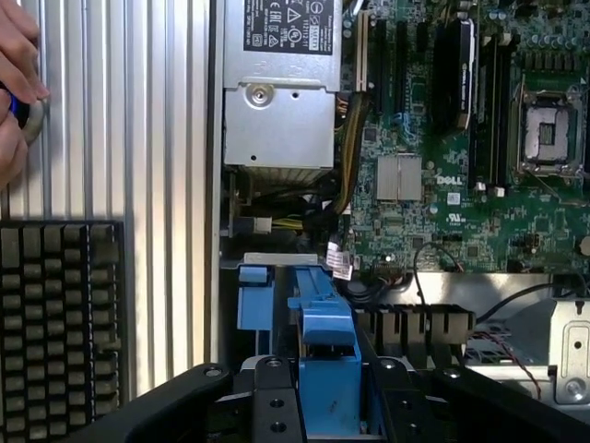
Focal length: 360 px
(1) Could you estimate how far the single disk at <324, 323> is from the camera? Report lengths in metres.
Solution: 0.123 metres
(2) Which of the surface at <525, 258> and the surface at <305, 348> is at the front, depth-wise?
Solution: the surface at <305, 348>
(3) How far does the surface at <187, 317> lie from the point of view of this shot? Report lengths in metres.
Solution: 0.380 metres
